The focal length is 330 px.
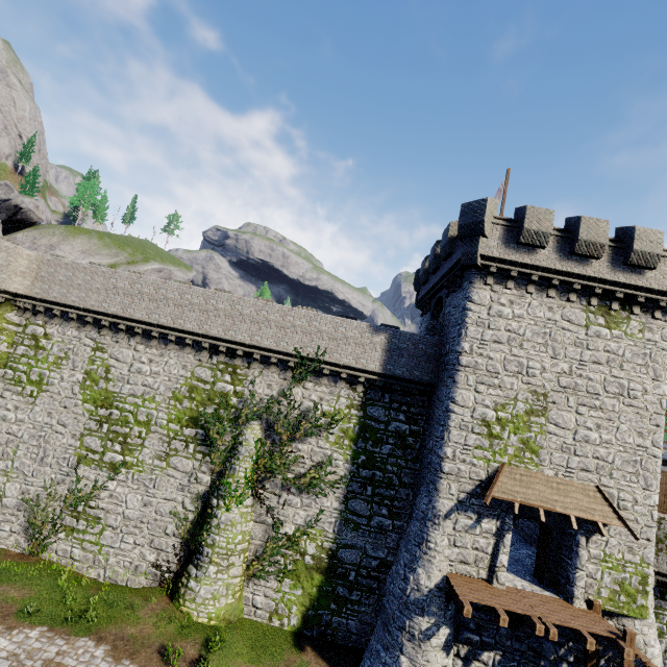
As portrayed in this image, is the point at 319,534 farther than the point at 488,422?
Yes

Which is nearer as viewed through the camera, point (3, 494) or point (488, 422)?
point (488, 422)

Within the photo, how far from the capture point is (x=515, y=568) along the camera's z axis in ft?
53.4

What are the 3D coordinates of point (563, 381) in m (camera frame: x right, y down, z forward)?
(10.76, 2.27, 15.62)

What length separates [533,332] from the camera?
16.0m

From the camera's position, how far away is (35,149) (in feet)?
247

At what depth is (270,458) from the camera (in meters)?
17.9

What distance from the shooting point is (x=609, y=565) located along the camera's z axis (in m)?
14.5

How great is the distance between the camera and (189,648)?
1441cm

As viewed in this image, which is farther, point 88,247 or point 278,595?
point 88,247

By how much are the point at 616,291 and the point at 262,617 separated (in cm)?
2383

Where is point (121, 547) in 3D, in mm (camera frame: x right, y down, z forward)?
(-11258, 11369, 17703)

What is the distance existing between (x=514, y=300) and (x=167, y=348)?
61.1 feet

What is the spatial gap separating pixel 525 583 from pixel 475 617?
108 inches

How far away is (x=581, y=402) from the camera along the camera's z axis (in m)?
15.5

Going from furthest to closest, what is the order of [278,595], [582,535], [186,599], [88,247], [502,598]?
[88,247], [278,595], [186,599], [582,535], [502,598]

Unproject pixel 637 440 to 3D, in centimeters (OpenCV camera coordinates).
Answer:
(1384, 487, 1520)

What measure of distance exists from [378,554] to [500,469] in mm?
7916

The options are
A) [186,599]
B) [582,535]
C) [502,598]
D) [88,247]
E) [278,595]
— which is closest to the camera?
[502,598]

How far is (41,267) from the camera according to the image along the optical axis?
1948 centimetres

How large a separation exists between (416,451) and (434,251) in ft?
40.1

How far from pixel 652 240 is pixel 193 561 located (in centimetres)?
2717

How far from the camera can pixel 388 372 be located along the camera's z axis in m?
18.3
